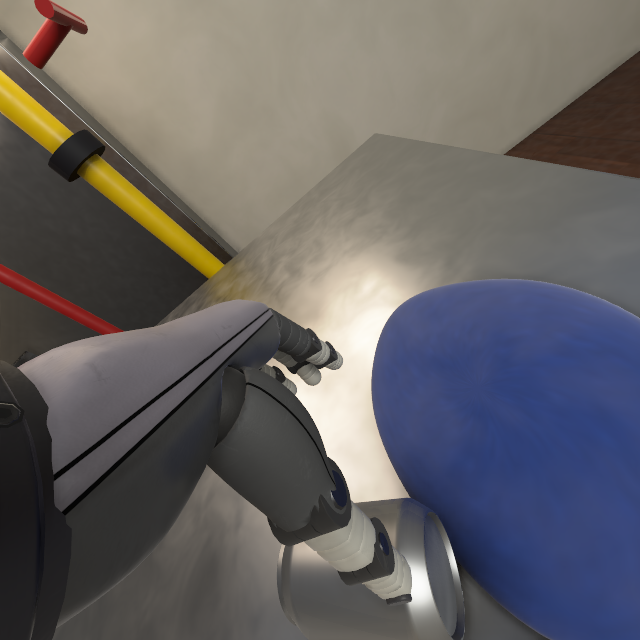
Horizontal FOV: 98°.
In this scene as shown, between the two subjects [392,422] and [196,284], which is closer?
[392,422]

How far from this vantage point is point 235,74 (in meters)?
1.265

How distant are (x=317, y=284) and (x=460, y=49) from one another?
5.655 feet

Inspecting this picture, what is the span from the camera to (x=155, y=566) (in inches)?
13.01

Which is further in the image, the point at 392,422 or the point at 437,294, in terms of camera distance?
the point at 437,294

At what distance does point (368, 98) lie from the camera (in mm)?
1425

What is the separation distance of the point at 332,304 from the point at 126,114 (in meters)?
1.532

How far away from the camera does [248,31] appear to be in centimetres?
119.4

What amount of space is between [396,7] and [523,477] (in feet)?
6.102

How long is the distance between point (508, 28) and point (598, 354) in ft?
6.704

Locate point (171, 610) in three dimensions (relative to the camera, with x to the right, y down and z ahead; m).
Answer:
(-0.151, 0.296, 0.283)

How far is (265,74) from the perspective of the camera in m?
1.287

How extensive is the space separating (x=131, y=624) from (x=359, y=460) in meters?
0.318

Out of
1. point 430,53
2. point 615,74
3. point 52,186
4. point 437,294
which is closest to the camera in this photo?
point 437,294

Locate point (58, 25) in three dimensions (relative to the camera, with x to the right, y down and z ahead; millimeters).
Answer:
(-735, -828, 783)

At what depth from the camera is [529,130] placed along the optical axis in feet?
5.554

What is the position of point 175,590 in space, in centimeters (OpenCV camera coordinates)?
(-15.3, 28.6, 29.4)

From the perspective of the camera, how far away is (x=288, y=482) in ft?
0.248

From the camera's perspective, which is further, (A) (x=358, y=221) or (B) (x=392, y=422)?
(A) (x=358, y=221)

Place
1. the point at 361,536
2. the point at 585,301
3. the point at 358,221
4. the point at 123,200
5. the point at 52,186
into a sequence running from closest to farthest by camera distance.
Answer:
the point at 361,536 → the point at 585,301 → the point at 358,221 → the point at 123,200 → the point at 52,186

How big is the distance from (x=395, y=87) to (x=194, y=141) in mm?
1052

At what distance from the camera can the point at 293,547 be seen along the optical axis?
0.178m

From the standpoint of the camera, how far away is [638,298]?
203 millimetres
